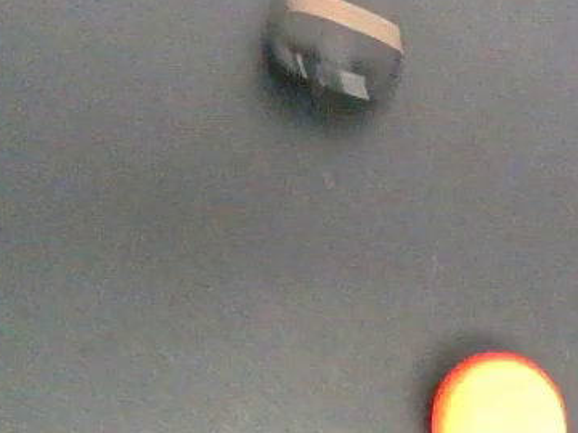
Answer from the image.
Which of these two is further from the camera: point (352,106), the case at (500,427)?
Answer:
Point (352,106).
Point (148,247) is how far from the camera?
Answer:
23.3 centimeters.
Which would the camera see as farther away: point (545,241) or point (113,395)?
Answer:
Point (545,241).
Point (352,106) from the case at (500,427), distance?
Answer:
12.7 centimeters.
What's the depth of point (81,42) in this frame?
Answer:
24.8 centimeters.
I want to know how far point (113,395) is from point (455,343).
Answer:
11.8 centimeters.
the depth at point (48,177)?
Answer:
23.2 centimeters.
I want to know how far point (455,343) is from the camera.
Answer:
24.7 centimeters.
